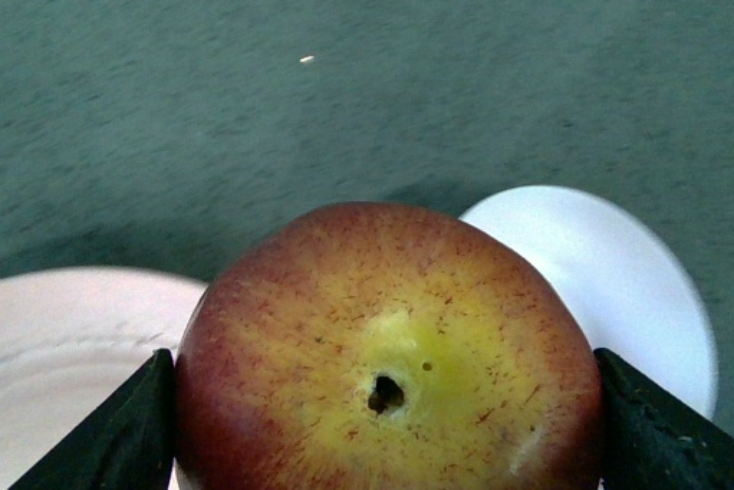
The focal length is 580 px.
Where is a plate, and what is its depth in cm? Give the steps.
Pixel: (629, 292)
Edges: (518, 188), (718, 381)
Size in the image = √((718 − 518)² + (381 − 188)²) = 278 px
Physical size ≈ 10.5 cm
Distance from the camera = focal length × physical size ÷ size in the image = 580 × 10.5 ÷ 278 = 21.9 cm
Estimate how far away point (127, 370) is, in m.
0.212
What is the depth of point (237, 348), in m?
0.086
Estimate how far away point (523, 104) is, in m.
0.313
